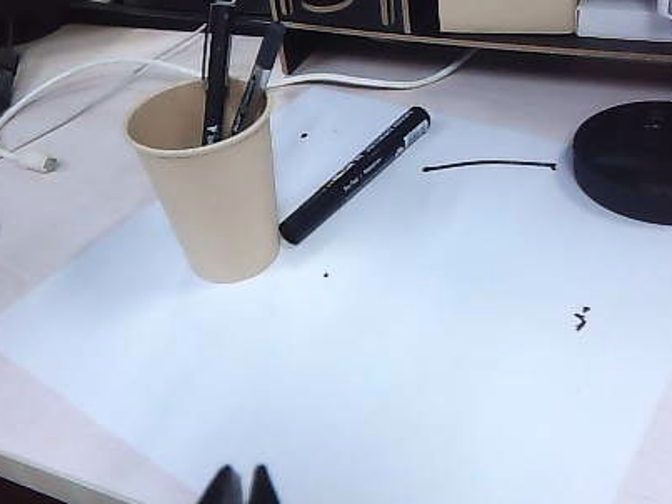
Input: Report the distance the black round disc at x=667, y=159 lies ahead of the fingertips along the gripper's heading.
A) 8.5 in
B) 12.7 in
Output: B)
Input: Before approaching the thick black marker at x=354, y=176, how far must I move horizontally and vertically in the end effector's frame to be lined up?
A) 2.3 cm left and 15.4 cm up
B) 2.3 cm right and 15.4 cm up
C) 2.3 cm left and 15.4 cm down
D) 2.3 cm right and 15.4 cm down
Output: D)
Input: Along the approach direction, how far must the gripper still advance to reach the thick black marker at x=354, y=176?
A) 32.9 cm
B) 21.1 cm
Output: A)
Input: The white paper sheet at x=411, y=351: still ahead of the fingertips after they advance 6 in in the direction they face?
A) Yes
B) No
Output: A)
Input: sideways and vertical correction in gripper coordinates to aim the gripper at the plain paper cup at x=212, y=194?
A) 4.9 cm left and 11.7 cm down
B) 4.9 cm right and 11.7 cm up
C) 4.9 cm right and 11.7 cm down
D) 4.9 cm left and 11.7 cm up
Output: A)
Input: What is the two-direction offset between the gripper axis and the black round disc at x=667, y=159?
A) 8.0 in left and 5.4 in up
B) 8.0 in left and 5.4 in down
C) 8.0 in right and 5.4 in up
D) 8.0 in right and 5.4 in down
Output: D)
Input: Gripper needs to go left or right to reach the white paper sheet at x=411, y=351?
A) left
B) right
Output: B)
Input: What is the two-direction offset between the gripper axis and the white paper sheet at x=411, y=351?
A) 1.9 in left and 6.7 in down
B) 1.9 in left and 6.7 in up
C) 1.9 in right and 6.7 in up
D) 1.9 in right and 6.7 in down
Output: D)
